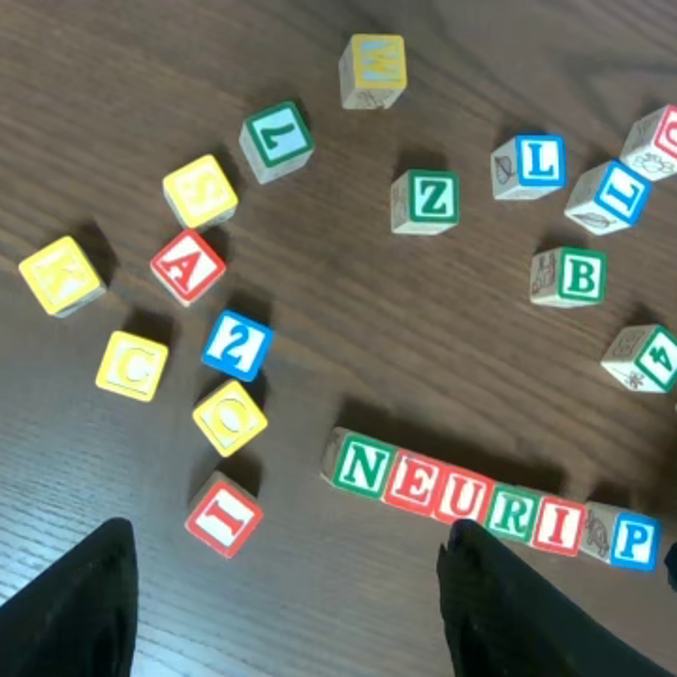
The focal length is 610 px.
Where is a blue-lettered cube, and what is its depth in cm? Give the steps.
Position in the image: (608, 200)
Edges: (578, 181), (639, 217)
Size in the image = √((639 - 578)² + (217 - 181)²) = 71 px
Real size ≈ 4.2 cm
Depth = focal length · real size / size in the image = 610 · 4.2 / 71 = 36.1 cm
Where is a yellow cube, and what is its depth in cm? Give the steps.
Position in the image: (228, 416)
Edges: (211, 393), (246, 440)
Size in the image = √((246 - 211)² + (440 - 393)²) = 59 px
Real size ≈ 3.0 cm
Depth = focal length · real size / size in the image = 610 · 3.0 / 59 = 31.0 cm
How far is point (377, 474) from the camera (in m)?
0.330
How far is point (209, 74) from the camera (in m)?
0.353
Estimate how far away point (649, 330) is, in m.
0.364
